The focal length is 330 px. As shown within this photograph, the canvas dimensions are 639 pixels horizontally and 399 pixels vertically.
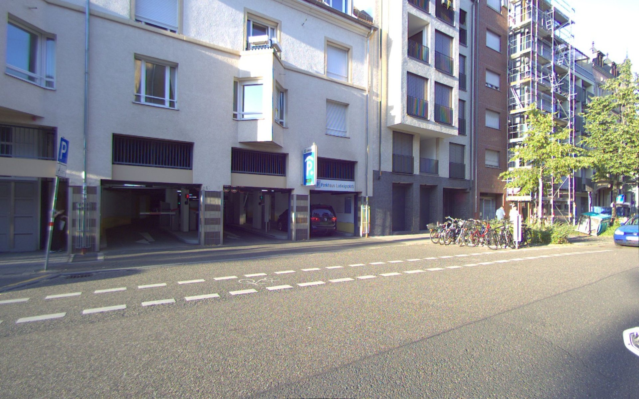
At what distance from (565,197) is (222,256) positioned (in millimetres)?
28071

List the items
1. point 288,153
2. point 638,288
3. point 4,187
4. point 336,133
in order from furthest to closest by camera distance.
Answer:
point 336,133, point 288,153, point 4,187, point 638,288

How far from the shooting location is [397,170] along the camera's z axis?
1862cm

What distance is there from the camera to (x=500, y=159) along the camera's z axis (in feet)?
80.6

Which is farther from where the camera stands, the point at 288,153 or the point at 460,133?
the point at 460,133

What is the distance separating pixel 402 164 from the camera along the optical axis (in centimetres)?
1884

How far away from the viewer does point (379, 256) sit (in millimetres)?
10103

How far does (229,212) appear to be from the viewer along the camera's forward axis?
867 inches

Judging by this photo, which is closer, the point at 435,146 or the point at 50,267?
the point at 50,267

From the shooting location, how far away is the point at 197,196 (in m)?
12.6

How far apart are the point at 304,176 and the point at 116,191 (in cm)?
1422

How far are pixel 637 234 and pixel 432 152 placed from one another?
10.3 m

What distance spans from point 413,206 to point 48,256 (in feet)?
54.2

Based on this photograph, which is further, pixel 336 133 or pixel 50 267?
pixel 336 133

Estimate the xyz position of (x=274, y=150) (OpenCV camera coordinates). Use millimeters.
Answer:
(-2083, -2164, 14312)

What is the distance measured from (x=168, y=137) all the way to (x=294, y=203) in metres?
5.69

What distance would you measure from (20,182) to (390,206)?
16184 mm

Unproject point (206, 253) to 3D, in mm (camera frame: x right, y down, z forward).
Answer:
(-3726, 1598, 10561)

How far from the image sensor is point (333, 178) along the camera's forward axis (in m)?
16.2

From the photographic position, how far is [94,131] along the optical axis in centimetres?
1055

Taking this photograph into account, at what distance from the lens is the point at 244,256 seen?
1026cm

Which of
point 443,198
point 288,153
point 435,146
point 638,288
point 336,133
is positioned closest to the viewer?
point 638,288

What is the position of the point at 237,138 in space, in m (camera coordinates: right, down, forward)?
(-3.41, -2.44, 13.17)
